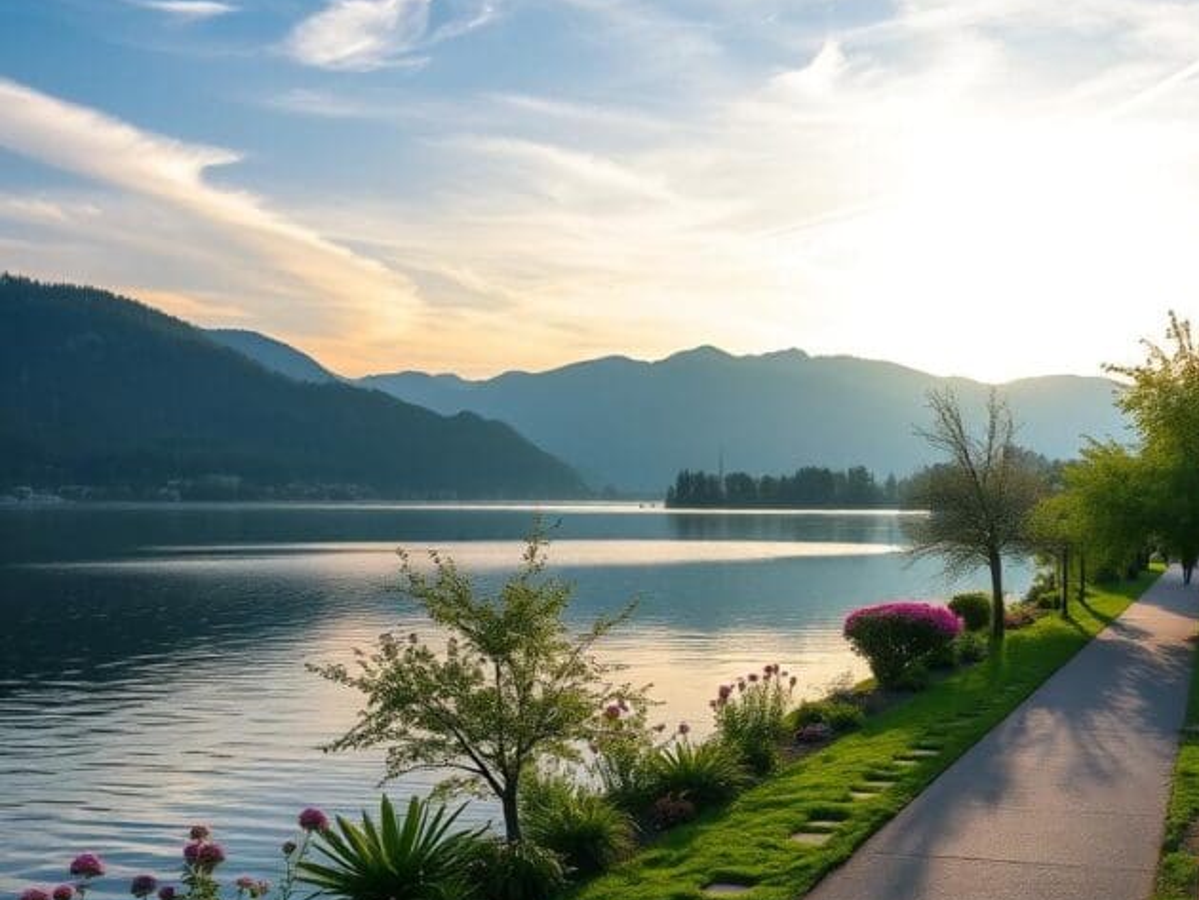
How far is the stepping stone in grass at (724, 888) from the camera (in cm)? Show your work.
Endpoints: (703, 889), (751, 889)
True size ≈ 37.6 cm
Size in the image = 751 - 703 = 48 px
Focal length ≈ 1190 px
Depth = focal length * true size / size in the image = 1190 * 37.6 / 48 = 932.2 cm
